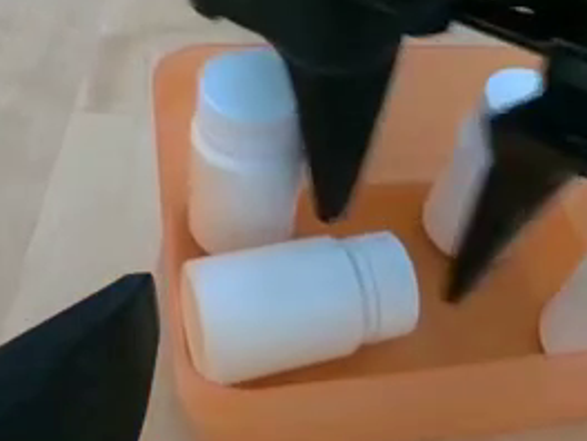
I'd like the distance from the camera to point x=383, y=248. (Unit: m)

0.235 metres.

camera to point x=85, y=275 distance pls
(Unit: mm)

259 millimetres.

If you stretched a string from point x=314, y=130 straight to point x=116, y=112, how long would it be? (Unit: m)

0.130 metres.

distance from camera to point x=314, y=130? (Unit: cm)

21.0 centimetres.

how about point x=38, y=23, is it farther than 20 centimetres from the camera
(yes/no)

Yes.

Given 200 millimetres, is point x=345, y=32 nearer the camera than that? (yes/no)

Yes.

